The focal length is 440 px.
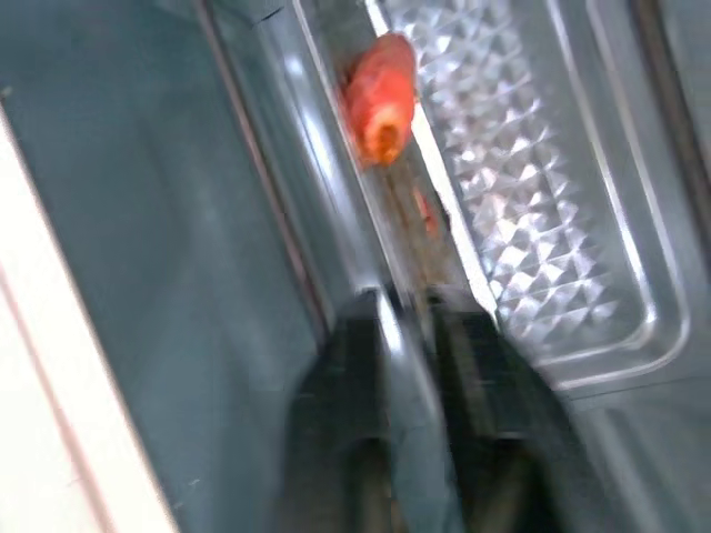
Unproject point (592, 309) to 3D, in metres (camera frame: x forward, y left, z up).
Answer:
(0.271, -0.151, -0.027)

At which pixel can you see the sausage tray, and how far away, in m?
(533, 210), 0.281 m

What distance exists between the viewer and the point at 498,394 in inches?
2.55

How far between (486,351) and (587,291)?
0.783 feet

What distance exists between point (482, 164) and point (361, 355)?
237 millimetres

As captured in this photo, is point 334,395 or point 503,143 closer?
point 334,395

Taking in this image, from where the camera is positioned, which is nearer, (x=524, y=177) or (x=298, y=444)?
(x=298, y=444)

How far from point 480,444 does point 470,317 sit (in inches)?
0.84

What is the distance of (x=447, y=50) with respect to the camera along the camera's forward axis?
27.9 centimetres

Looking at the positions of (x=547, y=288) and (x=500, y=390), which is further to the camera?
(x=547, y=288)

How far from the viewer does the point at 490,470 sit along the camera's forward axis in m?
0.060

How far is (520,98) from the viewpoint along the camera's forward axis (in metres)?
0.266

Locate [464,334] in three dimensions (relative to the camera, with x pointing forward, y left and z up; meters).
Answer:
(0.071, -0.019, -0.011)

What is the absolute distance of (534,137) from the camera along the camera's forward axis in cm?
27.2

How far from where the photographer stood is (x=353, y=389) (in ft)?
0.217

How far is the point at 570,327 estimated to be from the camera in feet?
0.899

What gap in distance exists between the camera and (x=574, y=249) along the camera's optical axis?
27.6 centimetres

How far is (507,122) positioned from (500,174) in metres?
0.032
